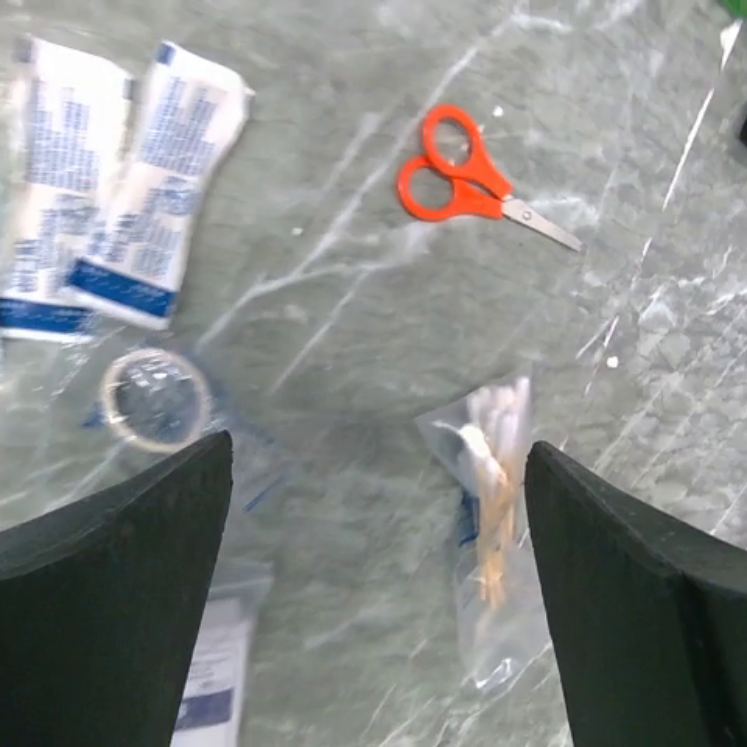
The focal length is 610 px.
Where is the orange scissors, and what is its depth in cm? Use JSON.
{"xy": [495, 203], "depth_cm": 24.6}
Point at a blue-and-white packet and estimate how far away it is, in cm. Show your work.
Position in the image: (195, 101)
Endpoints: (113, 315), (211, 63)
Span in the image = sqrt((211 - 113)^2 + (315 - 63)^2) = 270 px
Physical span: about 8.3 cm
Distance from the camera = focal length * physical span / span in the image = 610 * 8.3 / 270 = 18.8 cm
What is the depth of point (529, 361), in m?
0.272
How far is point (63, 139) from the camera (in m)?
0.173
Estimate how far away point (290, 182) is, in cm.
21.2
